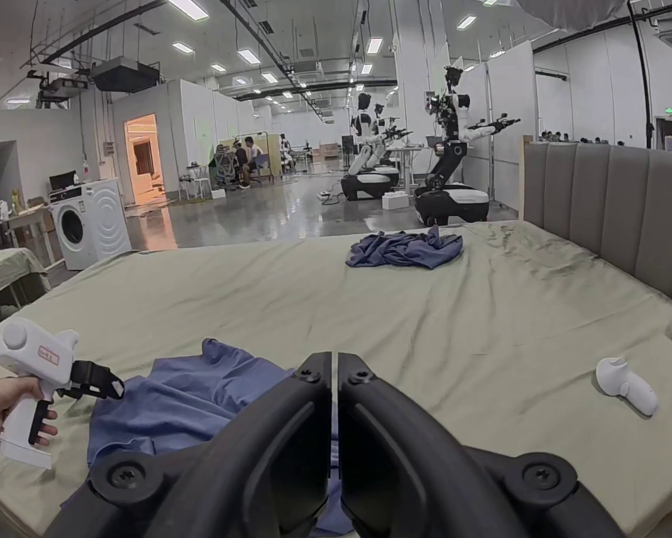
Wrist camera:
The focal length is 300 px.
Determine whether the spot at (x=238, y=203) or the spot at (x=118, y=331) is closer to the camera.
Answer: spot at (x=118, y=331)
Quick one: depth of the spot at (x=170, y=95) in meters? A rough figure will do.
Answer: 5.7
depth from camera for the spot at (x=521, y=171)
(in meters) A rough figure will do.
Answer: 1.1
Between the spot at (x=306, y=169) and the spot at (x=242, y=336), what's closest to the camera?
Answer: spot at (x=242, y=336)
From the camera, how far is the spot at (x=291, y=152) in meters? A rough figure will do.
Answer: 7.0
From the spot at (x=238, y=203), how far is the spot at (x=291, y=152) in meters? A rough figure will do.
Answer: 2.6
